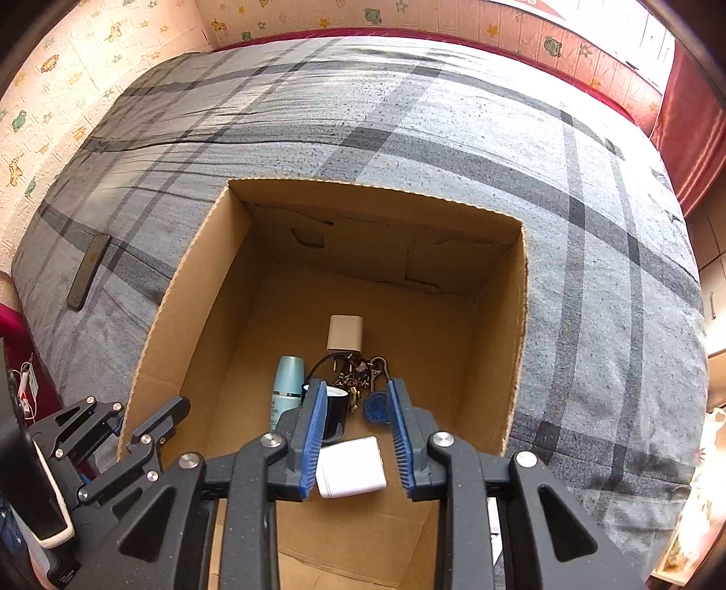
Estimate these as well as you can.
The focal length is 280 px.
How far off is the spot at pixel x=162, y=372 from whoever took this picture? (in mm)
Answer:
153
does the spot at pixel x=596, y=283 sit further than 400 mm away from the lens
Yes or no?
Answer:
No
Which is at a greater distance from the camera, the spot at pixel x=284, y=287 or the spot at pixel x=196, y=228?
Answer:
spot at pixel x=196, y=228
Is the spot at pixel x=227, y=337 at a shallower depth than the spot at pixel x=482, y=355? Yes or no?
Answer:
No
